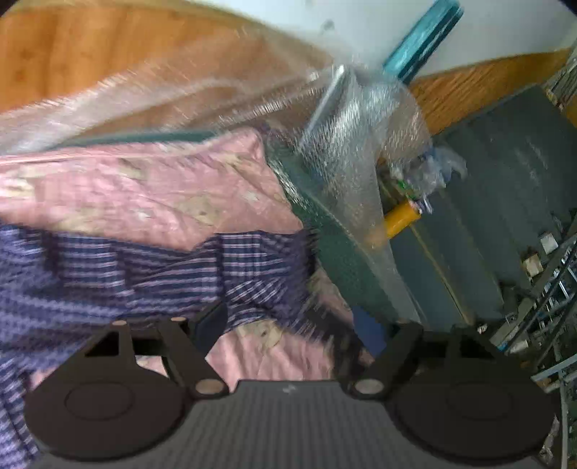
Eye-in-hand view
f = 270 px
<question>Say which is nearer to the lens: the spot at pixel <167, 87> or the teal tube seen at <418, 47>. Answer in JSON.</question>
<answer>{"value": "spot at pixel <167, 87>"}</answer>
<question>For this image, determine the depth of the grey floor seen at <505, 180>. Measure in inches. Answer in JSON.</question>
<answer>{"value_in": 43.1}</answer>
<question>Camera distance of the wooden headboard seen at <108, 54>? Measure in inches. Answer in JSON.</question>
<answer>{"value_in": 8.0}</answer>
<question>what depth is the pink flowered sheet seen at <144, 195> at
Measure in inches. Answer in JSON.</question>
<answer>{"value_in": 10.8}</answer>
<question>Depth of the navy checked shirt seen at <108, 274> from the viewer? Measure in inches. Answer in JSON.</question>
<answer>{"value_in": 8.4}</answer>
<question>Depth to the spot at pixel <78, 148>, please. Measure in inches. Answer in JSON.</question>
<answer>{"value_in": 9.3}</answer>
